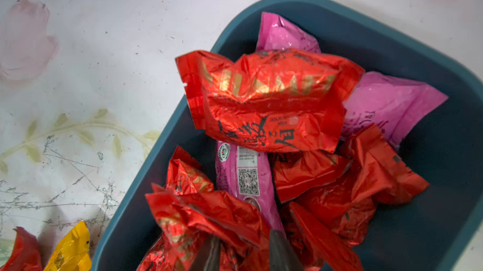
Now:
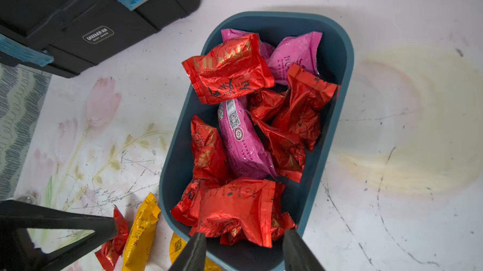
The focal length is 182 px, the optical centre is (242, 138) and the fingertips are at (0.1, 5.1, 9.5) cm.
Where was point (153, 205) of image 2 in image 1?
[82, 249]
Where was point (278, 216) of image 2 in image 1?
out of view
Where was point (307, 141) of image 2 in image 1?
[350, 241]
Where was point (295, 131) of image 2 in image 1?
[338, 225]
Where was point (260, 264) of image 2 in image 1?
out of view
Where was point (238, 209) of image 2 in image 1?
out of view
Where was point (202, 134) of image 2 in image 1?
[187, 191]
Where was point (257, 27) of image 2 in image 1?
[327, 32]
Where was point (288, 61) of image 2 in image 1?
[368, 119]
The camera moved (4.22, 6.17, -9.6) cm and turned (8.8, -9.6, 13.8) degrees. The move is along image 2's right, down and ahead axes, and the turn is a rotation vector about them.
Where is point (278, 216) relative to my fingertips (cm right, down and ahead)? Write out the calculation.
Same point in image 1: out of view, so can't triangulate
Depth ≈ 18.3 cm
Right of the camera ≈ 3.6 cm
Down from the camera ≈ 7.3 cm
Offset = (right, down, depth) - fingertips = (3.6, 7.3, 18.3) - (0.1, 5.1, 9.5) = (3.5, 2.2, 8.8) cm
Between the fingers? no
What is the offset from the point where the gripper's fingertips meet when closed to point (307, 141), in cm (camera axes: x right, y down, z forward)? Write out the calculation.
Same point in image 1: (350, 241)
Lens distortion: small
With the camera's turn undone = (350, 241) rotated by (-8.8, 9.6, -13.8) degrees = (444, 259)
Shift in x = 444 - 307 = 137 px
Pixels from centre = 444 - 242 = 202 px
Depth = (focal length × move right - pixels from centre × move ahead) / shift = (182 × 4.22 - 202 × (-9.6)) / 137 = (768.04 - (-1939.2)) / 137 = 2707.24 / 137 = 19.8 cm
Right of the camera = (x - centre x) × depth / focal length = (307 - 242) × 19.8 / 182 = 7.1 cm
Down from the camera = (y - centre y) × depth / focal length = (141 - 138) × 19.8 / 182 = 0.3 cm
Offset = (right, down, depth) - fingertips = (7.1, 0.3, 19.8) - (0.1, 5.1, 9.5) = (7.0, -4.8, 10.3) cm
Between the fingers? no
